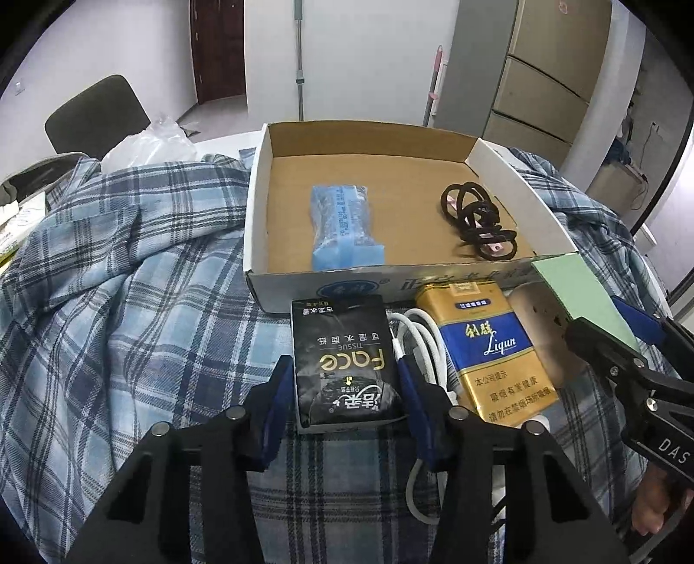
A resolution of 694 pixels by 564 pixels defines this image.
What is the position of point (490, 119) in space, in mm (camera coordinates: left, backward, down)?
(-537, -735, -647)

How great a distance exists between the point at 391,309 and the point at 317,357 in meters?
0.056

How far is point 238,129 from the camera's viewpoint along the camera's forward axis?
2.010 m

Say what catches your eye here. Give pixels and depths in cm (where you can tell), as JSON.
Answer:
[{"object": "white cable", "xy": [417, 343]}, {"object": "blue tissue pack", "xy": [345, 228], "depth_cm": 14.6}, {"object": "cardboard box", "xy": [260, 243]}, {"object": "clear plastic bag", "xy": [152, 145]}]

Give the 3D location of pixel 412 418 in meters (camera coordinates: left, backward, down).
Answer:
(-0.024, -0.089, 0.047)

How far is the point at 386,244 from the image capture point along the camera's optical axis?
18.3 cm

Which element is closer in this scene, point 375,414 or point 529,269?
point 375,414

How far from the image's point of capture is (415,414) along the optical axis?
86mm

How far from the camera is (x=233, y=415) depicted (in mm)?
74

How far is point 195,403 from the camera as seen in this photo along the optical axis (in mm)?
112

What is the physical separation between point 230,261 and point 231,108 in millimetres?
3394

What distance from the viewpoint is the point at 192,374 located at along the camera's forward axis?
0.392 ft

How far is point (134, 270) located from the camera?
0.469 feet

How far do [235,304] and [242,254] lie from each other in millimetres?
42

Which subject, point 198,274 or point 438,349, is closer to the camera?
point 438,349

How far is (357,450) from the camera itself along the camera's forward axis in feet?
0.363

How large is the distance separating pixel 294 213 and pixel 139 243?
12.0cm

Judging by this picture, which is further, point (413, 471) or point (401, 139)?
point (401, 139)
